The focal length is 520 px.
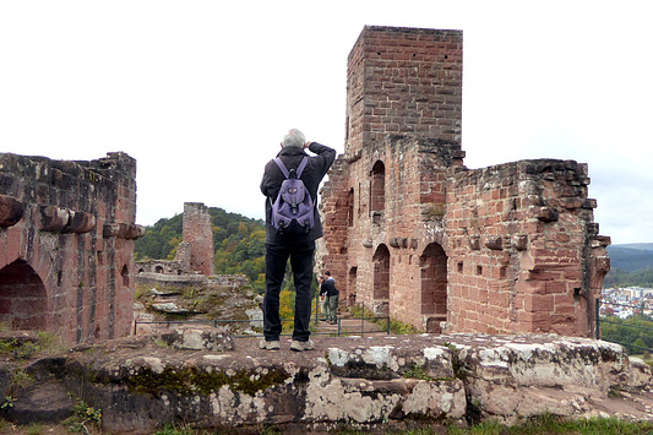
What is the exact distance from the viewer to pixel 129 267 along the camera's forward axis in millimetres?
8995

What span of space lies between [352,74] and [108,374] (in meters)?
15.6

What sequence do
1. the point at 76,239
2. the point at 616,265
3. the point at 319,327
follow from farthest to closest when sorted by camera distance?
the point at 616,265
the point at 319,327
the point at 76,239

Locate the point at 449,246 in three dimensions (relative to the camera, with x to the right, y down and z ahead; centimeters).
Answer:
(252, 60, 1055)

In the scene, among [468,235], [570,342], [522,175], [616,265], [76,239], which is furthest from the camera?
[616,265]

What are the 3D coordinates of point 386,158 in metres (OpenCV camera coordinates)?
(1.62, -1.59, 13.84)

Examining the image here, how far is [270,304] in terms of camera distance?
386cm

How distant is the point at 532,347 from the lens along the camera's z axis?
148 inches

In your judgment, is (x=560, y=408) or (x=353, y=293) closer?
(x=560, y=408)

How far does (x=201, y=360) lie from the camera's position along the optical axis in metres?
3.19

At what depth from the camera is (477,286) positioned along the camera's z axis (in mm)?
9199

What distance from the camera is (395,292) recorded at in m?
13.5

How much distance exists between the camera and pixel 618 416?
3.53m

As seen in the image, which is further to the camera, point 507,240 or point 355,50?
point 355,50

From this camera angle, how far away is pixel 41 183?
542cm

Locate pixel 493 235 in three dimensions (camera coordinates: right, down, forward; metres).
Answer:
(2.77, 0.30, 8.54)

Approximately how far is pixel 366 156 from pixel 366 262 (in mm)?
3202

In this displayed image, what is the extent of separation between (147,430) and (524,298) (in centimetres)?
608

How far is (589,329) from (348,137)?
11515mm

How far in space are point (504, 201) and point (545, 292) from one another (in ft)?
5.22

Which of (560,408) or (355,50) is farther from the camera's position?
(355,50)

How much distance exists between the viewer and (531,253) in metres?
7.46

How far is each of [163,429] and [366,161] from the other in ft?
42.5
